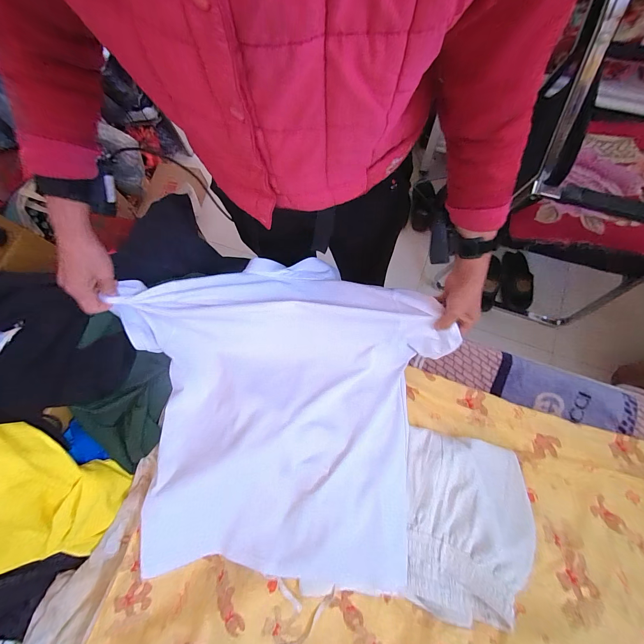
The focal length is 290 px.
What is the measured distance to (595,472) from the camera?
59.7cm

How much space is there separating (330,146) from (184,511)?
0.639 metres

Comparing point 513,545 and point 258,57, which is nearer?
point 258,57

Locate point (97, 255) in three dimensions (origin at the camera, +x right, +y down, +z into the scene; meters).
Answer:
(-0.341, -0.102, 0.446)

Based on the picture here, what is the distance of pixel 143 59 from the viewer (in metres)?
0.223

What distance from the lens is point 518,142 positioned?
0.350 m

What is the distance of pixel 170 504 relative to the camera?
538 mm

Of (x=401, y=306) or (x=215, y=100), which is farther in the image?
(x=401, y=306)

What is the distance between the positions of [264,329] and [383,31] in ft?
1.595

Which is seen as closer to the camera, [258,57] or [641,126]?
[258,57]

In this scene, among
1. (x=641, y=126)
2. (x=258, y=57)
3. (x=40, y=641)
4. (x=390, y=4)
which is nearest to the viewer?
(x=390, y=4)

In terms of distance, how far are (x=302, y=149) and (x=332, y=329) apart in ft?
1.255

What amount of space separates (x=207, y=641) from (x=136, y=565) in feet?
0.595

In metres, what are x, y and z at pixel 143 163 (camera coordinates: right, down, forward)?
(-0.849, -0.755, 1.397)

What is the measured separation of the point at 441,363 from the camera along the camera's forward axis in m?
0.693

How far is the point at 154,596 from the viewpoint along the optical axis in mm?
555

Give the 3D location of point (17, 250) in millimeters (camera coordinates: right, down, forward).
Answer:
(-936, -221, 903)

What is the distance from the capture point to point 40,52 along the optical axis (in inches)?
11.14

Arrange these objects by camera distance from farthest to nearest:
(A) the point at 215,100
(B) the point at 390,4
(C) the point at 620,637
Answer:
(C) the point at 620,637, (A) the point at 215,100, (B) the point at 390,4

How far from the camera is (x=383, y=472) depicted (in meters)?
0.555

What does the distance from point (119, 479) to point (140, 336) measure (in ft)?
0.927

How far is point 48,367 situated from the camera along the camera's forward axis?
527 mm

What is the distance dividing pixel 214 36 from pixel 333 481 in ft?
1.979
